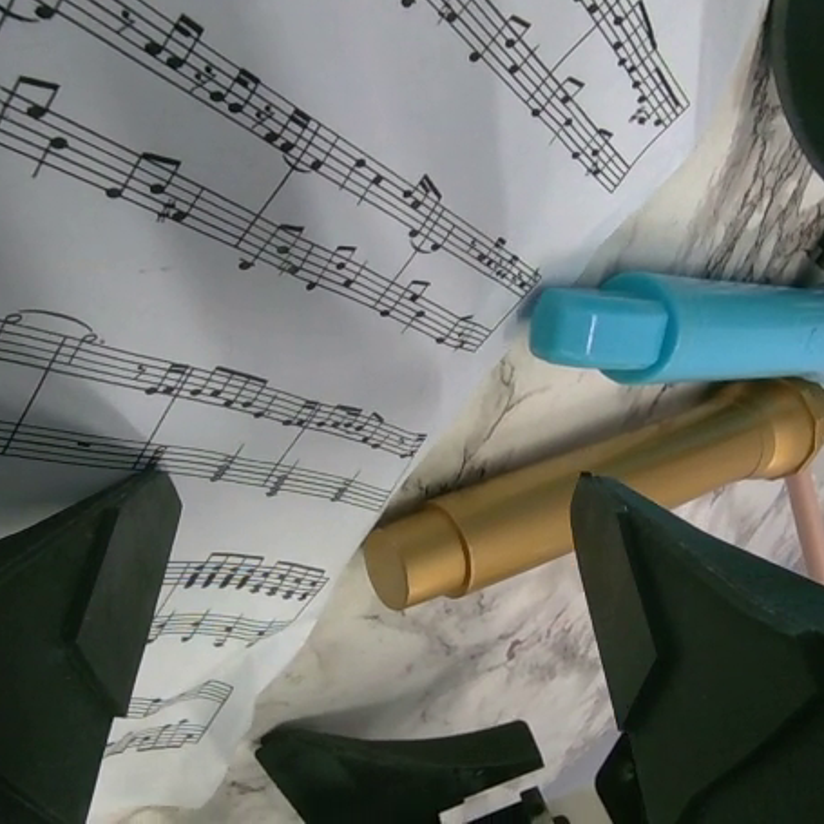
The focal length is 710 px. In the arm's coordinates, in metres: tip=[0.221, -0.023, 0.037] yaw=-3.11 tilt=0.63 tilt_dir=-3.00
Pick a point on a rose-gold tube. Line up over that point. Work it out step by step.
Rose-gold tube: pixel (482, 533)
Spot straight below the gripper: (304, 411)
Offset right in the image: about 0.043 m
Offset up in the image: about -0.064 m
Image right, in the arm's axes = (cos(yaw), sin(yaw)) = (cos(-3.11), sin(-3.11)) = (-1.000, -0.032)
Image up, in the arm's axes = (-sin(yaw), cos(yaw)) = (0.032, -1.000)
Move = offset right * image right + offset up * image up = 0.043 * (-1.000, -0.032) + (-0.064) * (0.032, -1.000) = (-0.045, 0.063) m
Target = tip + move = (0.221, -0.023) + (-0.045, 0.063) = (0.176, 0.040) m
Length of the move = sqrt((-0.045)^2 + 0.063^2) = 0.077 m
Lined up already (within 0.02 m)? 0.077 >= 0.02, so no
